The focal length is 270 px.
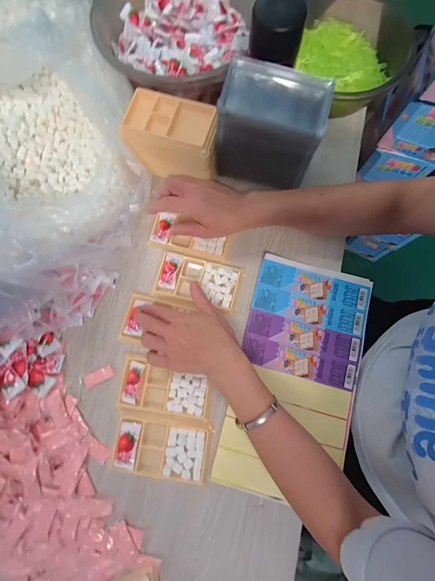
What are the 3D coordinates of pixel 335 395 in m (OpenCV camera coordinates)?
(0.170, 0.153, 0.390)

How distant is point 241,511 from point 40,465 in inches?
10.79

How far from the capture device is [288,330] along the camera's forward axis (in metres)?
0.41

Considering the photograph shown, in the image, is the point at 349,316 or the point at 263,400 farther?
the point at 349,316

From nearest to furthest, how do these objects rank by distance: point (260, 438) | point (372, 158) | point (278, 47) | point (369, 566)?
point (369, 566) < point (260, 438) < point (278, 47) < point (372, 158)

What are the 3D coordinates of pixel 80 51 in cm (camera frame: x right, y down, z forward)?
(-23.2, -40.5, 45.7)

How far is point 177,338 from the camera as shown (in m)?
0.35

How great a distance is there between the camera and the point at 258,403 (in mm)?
310

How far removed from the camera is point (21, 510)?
35.4cm

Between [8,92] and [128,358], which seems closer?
[128,358]

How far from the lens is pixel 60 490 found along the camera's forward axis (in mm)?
365

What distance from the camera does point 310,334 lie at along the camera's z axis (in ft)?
1.34

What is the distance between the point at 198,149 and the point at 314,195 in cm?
17.5

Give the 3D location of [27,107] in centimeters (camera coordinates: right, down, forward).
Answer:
(-34.1, -32.7, 48.3)

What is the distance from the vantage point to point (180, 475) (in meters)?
0.36

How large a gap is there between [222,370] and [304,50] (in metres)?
0.55

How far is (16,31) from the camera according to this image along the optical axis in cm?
36.4

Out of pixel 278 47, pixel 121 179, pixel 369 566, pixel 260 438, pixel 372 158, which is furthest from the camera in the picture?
pixel 372 158

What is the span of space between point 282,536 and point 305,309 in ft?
1.00

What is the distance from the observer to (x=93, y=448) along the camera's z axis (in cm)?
38.0

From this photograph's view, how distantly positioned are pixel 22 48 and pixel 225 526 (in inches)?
27.74

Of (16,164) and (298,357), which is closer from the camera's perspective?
(298,357)

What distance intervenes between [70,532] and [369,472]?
409 millimetres
